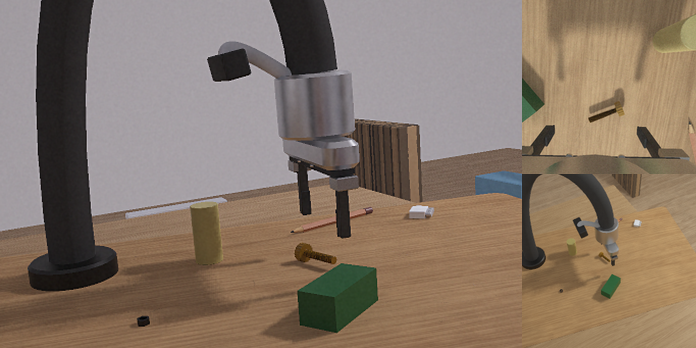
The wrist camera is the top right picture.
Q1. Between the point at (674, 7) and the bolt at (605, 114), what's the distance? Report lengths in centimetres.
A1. 15.7

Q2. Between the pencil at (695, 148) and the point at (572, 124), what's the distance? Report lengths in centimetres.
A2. 17.6

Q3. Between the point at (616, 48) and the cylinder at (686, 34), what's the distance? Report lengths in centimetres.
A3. 7.9

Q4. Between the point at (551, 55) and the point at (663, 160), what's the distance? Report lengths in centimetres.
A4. 16.3

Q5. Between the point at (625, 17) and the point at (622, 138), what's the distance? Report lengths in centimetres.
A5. 16.4

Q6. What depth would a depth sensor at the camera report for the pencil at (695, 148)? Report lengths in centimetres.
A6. 21.3

